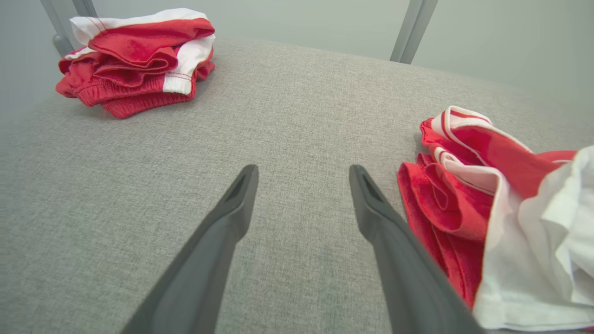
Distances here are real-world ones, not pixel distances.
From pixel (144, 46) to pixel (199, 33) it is 73 mm.
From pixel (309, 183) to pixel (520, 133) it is 257 mm.
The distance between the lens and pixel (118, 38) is 183 mm.
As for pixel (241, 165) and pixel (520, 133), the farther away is pixel (520, 133).
